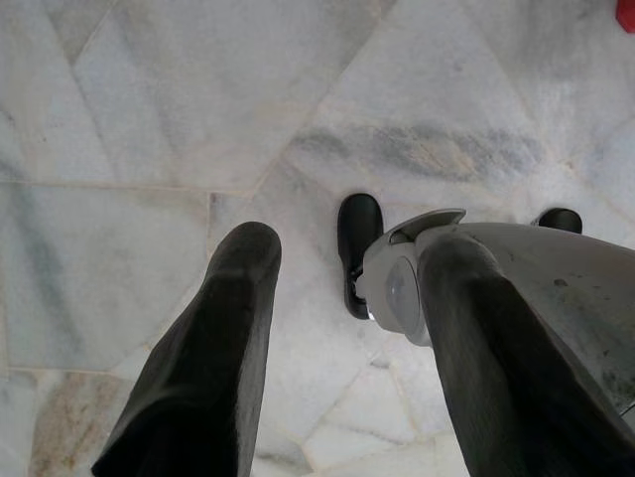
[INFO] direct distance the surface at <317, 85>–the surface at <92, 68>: 35 centimeters
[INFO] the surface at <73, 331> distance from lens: 67 centimeters
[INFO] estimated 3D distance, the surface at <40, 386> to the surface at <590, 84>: 103 centimeters
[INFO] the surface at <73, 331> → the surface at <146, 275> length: 16 centimeters
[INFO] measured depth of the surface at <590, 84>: 61 centimeters
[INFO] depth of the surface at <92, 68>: 61 centimeters
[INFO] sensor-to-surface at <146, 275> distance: 66 centimeters
